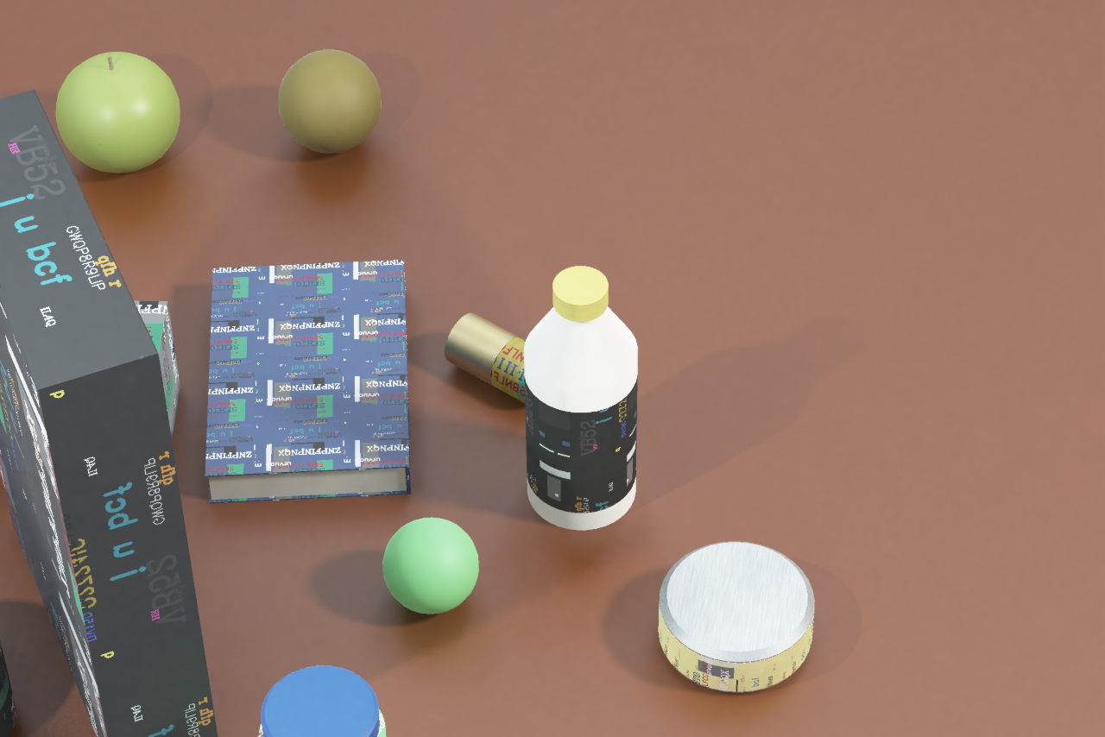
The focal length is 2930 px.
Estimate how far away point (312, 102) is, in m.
1.85
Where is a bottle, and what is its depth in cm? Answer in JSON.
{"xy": [581, 406], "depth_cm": 160.3}
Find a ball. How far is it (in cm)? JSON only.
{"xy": [329, 101], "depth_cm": 185.5}
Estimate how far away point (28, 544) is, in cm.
161.9
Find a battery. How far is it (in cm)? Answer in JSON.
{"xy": [488, 354], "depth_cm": 173.5}
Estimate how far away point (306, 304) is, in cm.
177.3
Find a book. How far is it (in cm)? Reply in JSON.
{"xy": [308, 382], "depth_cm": 172.7}
